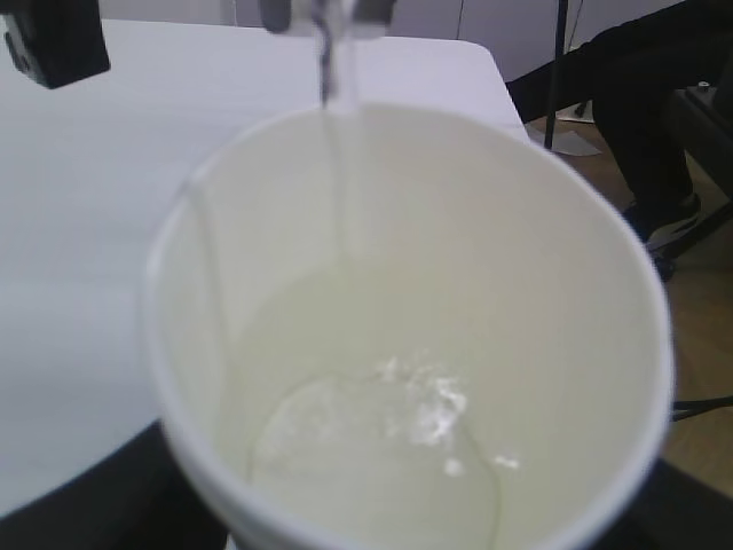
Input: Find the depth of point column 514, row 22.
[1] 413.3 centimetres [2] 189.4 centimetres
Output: 2
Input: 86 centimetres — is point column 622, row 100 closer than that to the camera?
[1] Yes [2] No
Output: 2
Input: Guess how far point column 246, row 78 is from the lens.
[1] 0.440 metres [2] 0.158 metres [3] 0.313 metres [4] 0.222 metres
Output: 1
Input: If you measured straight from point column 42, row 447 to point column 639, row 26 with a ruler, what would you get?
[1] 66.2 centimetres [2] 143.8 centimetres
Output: 2
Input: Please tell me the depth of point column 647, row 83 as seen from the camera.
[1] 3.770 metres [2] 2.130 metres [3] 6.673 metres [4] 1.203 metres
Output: 4
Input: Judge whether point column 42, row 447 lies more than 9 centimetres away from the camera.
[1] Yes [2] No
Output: 1
